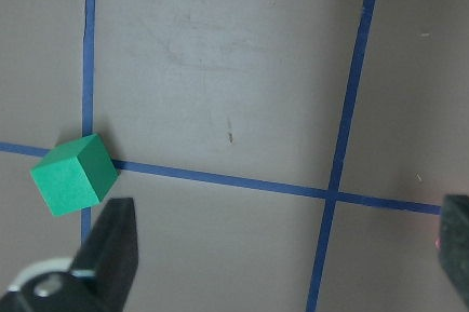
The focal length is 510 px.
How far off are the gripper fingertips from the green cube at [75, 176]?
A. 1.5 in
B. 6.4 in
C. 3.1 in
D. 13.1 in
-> D. 13.1 in
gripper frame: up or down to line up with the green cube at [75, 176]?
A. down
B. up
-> A. down
